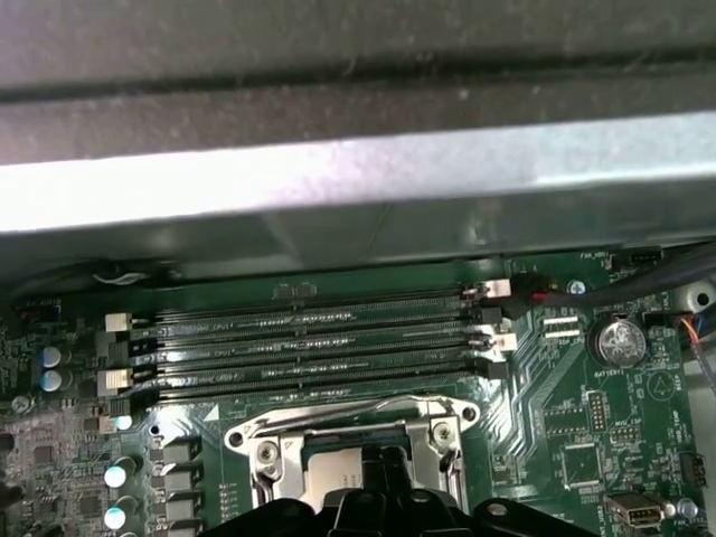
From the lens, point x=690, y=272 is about 11.3 cm away.
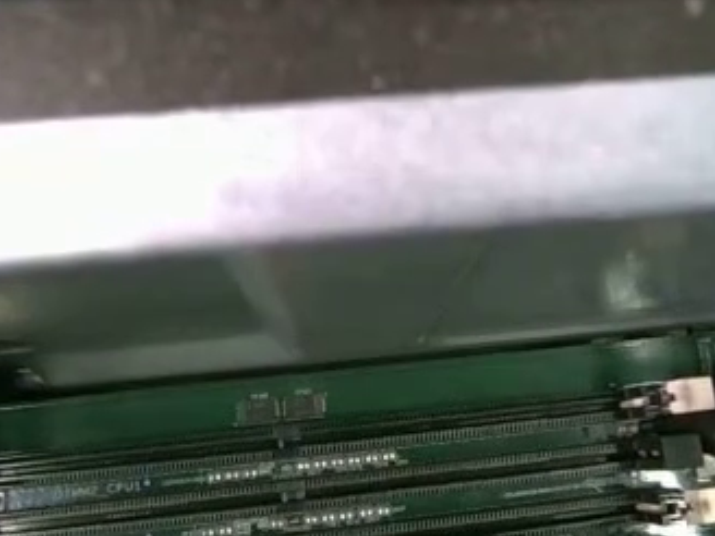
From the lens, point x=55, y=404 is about 17.6 cm away.
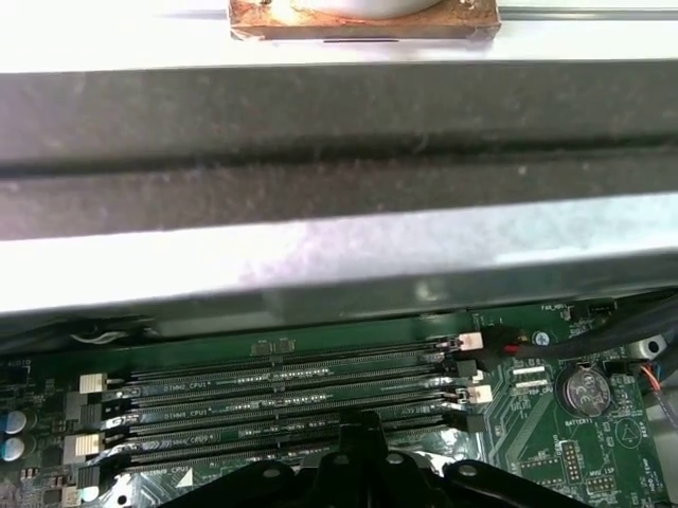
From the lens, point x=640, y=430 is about 18.4 cm away.
